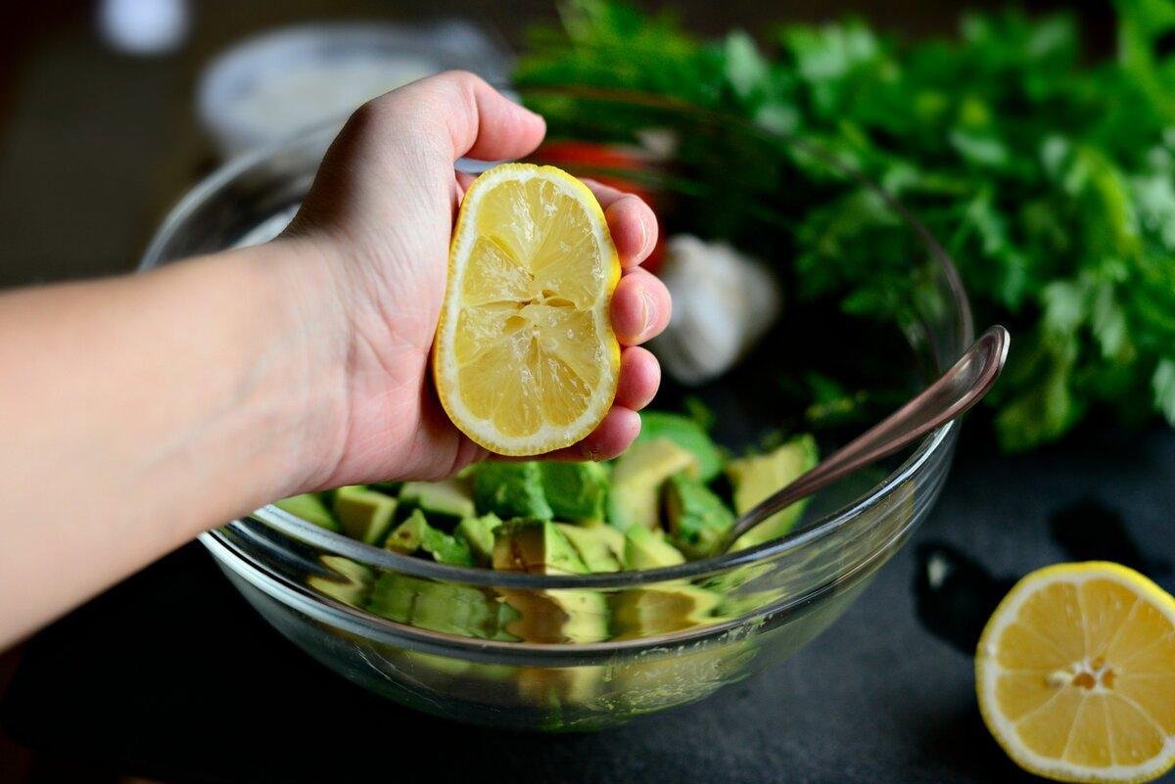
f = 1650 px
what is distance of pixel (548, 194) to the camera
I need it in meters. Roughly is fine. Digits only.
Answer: 0.46
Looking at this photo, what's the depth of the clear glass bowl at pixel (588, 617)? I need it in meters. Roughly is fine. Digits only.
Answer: 0.42
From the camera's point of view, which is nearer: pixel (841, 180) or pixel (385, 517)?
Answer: pixel (385, 517)
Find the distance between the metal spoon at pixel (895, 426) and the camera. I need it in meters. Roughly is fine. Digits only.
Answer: 0.46
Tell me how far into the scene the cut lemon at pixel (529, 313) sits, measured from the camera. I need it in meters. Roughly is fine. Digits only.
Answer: 0.46
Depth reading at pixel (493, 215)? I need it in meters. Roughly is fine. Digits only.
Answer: 0.45
